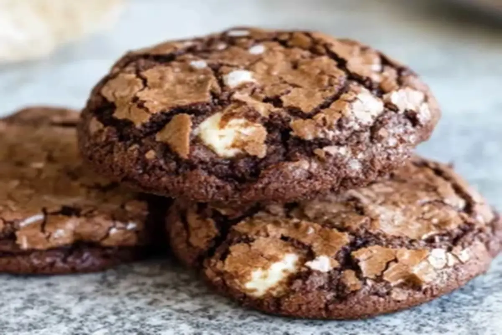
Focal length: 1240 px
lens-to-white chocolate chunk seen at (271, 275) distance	26.6 cm
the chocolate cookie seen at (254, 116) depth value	26.5 cm
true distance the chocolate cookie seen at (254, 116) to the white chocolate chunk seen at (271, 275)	3.4 cm
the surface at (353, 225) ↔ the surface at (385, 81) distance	3.5 cm
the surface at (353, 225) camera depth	27.2 cm
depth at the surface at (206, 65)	28.5 cm
